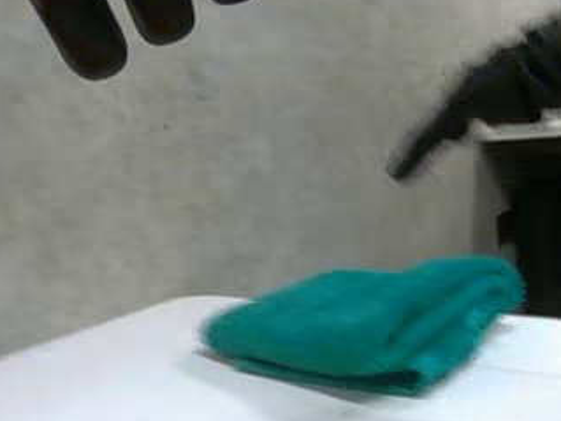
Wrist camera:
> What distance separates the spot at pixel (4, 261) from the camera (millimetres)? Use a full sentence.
In this image, the depth of the spot at pixel (4, 261) is roughly 689mm.
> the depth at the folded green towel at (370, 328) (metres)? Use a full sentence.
The estimated depth of the folded green towel at (370, 328) from the camera is 0.454m.
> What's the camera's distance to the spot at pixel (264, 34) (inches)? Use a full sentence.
From the lens, the spot at pixel (264, 34) is about 39.1in away.
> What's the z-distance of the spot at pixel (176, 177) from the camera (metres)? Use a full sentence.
The spot at pixel (176, 177) has a depth from the camera of 0.864m.
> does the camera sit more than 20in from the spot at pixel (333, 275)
Yes
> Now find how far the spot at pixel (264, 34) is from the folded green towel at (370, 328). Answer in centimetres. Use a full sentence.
The straight-line distance between the folded green towel at (370, 328) and the spot at pixel (264, 34) is 63.8cm.
